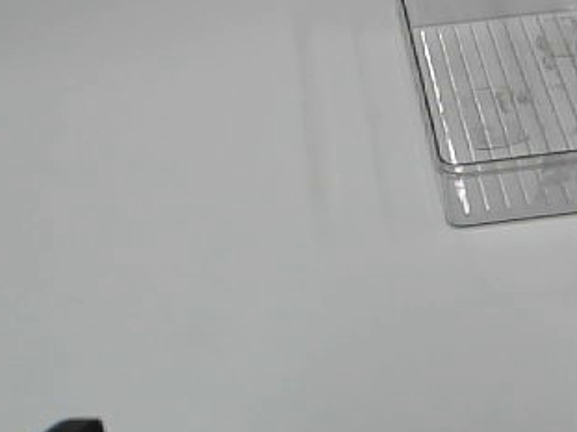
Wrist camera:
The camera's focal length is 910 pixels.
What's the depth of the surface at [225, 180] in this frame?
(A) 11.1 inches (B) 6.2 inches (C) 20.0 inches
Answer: C
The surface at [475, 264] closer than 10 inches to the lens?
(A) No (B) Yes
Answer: A
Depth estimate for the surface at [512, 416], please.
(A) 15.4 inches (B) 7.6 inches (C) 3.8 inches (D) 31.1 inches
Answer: A
